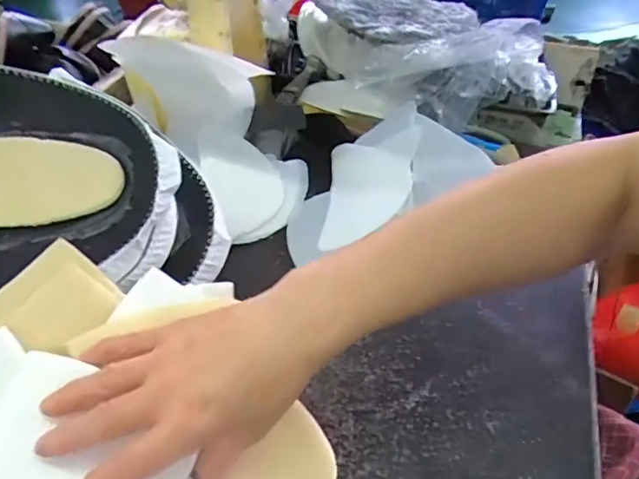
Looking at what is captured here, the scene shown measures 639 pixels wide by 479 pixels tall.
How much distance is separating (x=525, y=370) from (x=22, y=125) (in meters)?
0.408

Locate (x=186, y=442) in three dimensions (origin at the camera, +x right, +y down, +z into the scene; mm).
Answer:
(-64, 98, 251)

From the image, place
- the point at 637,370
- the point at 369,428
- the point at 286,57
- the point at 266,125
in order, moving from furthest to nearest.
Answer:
the point at 637,370 → the point at 286,57 → the point at 266,125 → the point at 369,428

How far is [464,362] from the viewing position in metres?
0.369

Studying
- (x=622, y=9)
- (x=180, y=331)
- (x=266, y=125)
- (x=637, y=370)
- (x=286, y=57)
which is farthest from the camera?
(x=622, y=9)

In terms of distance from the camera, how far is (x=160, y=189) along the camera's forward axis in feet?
1.177

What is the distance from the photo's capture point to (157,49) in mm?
449

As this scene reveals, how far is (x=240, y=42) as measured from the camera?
23.11 inches

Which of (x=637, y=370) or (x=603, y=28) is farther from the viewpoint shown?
(x=603, y=28)

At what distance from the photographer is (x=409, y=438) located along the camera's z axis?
0.328m

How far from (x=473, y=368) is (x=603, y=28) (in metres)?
2.375

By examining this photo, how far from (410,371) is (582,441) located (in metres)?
0.114

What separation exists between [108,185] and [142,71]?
159mm

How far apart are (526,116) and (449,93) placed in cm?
9.3

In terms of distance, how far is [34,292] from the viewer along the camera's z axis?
31.7 centimetres

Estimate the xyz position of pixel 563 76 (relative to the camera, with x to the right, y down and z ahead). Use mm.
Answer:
(295, -197, 625)

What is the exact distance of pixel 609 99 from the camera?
3.761ft

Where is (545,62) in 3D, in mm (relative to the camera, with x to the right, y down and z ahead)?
(249, -196, 570)

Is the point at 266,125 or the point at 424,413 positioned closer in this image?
the point at 424,413

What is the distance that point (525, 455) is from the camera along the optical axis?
0.319 metres

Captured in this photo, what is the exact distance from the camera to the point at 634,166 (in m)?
0.285

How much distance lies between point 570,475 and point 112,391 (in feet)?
0.878

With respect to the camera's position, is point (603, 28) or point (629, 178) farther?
point (603, 28)
